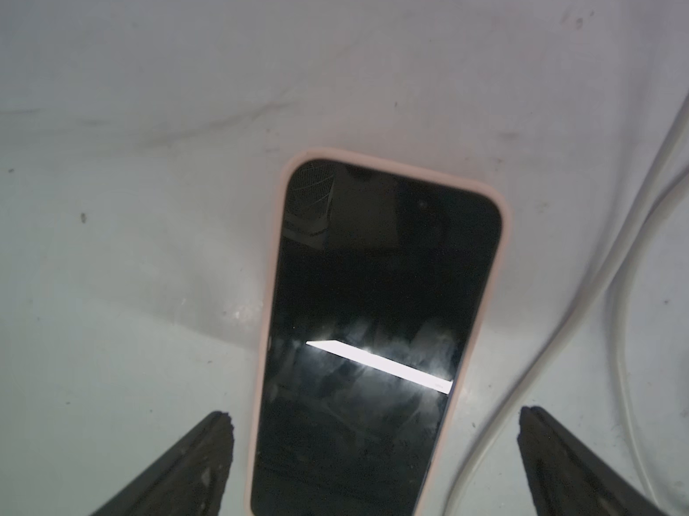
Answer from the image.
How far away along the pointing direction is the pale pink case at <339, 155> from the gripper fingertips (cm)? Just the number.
3.6

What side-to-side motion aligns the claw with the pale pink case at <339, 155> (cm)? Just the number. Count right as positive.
-0.8

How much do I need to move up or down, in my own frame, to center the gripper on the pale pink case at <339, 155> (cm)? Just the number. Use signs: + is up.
7.1

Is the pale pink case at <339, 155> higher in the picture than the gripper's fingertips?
yes

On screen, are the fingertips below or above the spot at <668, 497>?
above

